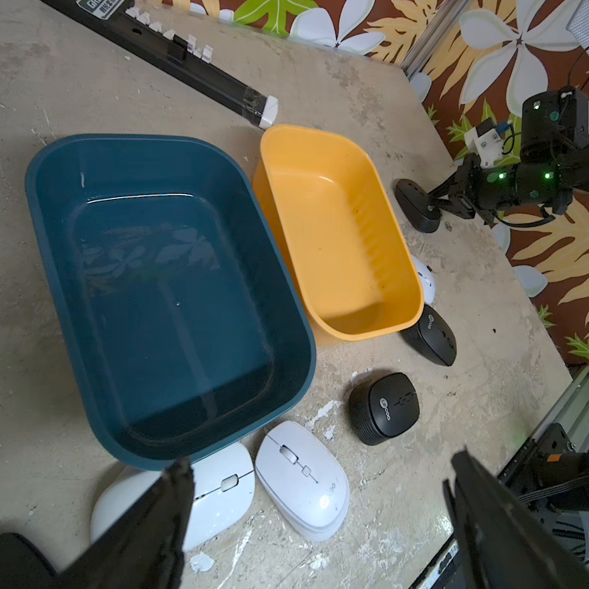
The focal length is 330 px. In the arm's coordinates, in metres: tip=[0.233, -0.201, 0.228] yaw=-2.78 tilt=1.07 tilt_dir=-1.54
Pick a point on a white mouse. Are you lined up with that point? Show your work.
White mouse: pixel (302, 479)
Going straight down, the gripper lands at: (191, 482)
Gap right in the image: about 0.083 m
Gap up in the image: about 0.002 m
Image right, in the arm's axes = (cos(yaw), sin(yaw)) = (cos(-2.78), sin(-2.78)) = (-0.935, -0.354)
Image up, in the arm's axes = (-sin(yaw), cos(yaw)) = (0.354, -0.935)
Move = gap right * image right + gap up * image up = 0.083 * (-0.935, -0.354) + 0.002 * (0.354, -0.935) = (-0.077, -0.031) m
Target = tip + move = (0.233, -0.201) + (-0.077, -0.031) = (0.156, -0.232) m
Distance to move = sqrt((-0.077)^2 + (-0.031)^2) = 0.083 m
Lined up (within 0.02 m)? 0.083 >= 0.02, so no
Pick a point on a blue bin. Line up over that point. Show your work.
Blue bin: pixel (167, 306)
Going straight down, the gripper lands at: (191, 482)
Gap right in the image: about -0.047 m
Gap up in the image: about 0.131 m
Image right, in the arm's axes = (cos(yaw), sin(yaw)) = (cos(-2.78), sin(-2.78)) = (-0.935, -0.354)
Image up, in the arm's axes = (-sin(yaw), cos(yaw)) = (0.354, -0.935)
Move = gap right * image right + gap up * image up = -0.047 * (-0.935, -0.354) + 0.131 * (0.354, -0.935) = (0.090, -0.106) m
Target = tip + move = (0.233, -0.201) + (0.090, -0.106) = (0.323, -0.307) m
Distance to move = sqrt(0.090^2 + (-0.106)^2) = 0.139 m
Lined up already (within 0.02 m)? 0.139 >= 0.02, so no
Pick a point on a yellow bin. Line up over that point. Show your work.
Yellow bin: pixel (335, 229)
Going straight down, the gripper lands at: (191, 482)
Gap right in the image: about 0.128 m
Gap up in the image: about 0.276 m
Image right, in the arm's axes = (cos(yaw), sin(yaw)) = (cos(-2.78), sin(-2.78)) = (-0.935, -0.354)
Image up, in the arm's axes = (-sin(yaw), cos(yaw)) = (0.354, -0.935)
Move = gap right * image right + gap up * image up = 0.128 * (-0.935, -0.354) + 0.276 * (0.354, -0.935) = (-0.022, -0.303) m
Target = tip + move = (0.233, -0.201) + (-0.022, -0.303) = (0.211, -0.504) m
Distance to move = sqrt((-0.022)^2 + (-0.303)^2) = 0.304 m
Lined up already (within 0.02 m)? 0.304 >= 0.02, so no
